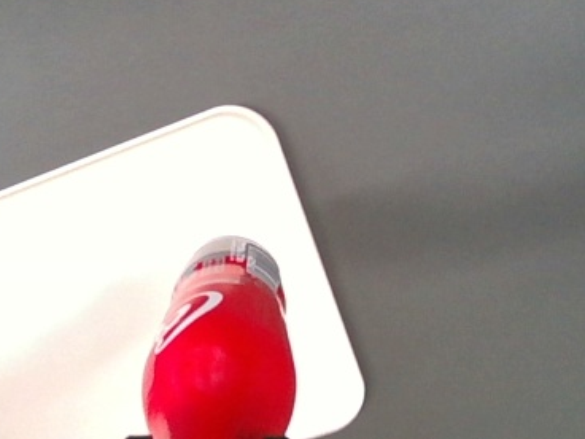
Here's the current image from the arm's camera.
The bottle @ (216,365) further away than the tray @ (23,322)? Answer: No.
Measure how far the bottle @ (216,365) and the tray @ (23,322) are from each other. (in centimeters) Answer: 32.5 centimeters.
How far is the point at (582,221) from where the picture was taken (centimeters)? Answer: 45.7 centimeters.
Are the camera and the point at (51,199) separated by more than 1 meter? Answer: No.
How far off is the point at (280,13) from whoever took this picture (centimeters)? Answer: 40.1 centimeters.
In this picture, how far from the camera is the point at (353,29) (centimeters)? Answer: 40.8 centimeters.
